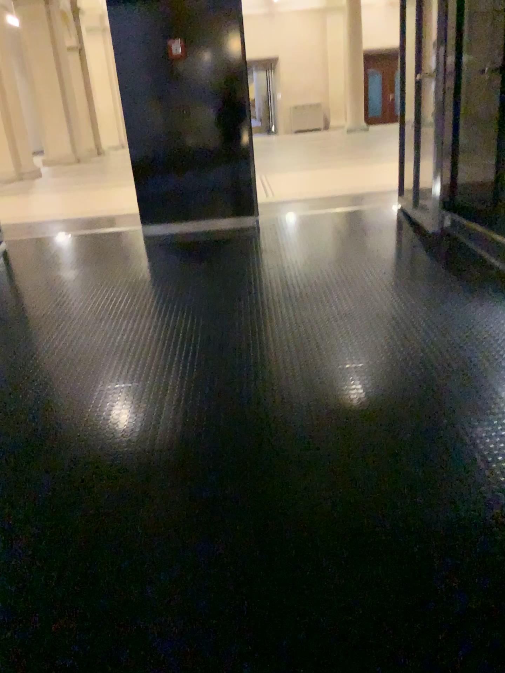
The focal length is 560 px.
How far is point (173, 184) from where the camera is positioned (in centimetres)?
493

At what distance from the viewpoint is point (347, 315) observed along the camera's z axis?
3129mm

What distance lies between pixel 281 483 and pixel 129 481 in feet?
1.74

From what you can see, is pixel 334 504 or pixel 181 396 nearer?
pixel 334 504

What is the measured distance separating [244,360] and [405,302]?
3.48 feet

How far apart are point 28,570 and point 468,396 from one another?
5.57ft

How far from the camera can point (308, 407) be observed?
2293mm

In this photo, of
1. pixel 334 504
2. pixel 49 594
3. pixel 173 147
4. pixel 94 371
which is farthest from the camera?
pixel 173 147

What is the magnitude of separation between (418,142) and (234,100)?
1612mm

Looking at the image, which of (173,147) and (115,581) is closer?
(115,581)

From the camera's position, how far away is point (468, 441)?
200 cm

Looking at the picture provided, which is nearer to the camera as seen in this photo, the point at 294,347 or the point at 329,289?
the point at 294,347

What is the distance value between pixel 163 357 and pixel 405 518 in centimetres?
148

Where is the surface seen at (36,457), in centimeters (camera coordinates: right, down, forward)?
(-81, 48, 210)

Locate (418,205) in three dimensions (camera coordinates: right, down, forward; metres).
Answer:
(1.21, -0.90, 4.05)

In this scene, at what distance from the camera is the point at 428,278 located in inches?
138

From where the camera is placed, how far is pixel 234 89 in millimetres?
4629

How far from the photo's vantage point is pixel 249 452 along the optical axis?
204 cm

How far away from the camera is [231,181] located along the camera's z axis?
4871 millimetres

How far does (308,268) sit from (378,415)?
6.12 ft

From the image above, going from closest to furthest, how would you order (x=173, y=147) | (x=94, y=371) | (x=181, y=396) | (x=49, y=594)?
(x=49, y=594)
(x=181, y=396)
(x=94, y=371)
(x=173, y=147)

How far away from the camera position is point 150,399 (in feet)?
7.92

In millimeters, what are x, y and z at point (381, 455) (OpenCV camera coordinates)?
(456, 441, 1962)
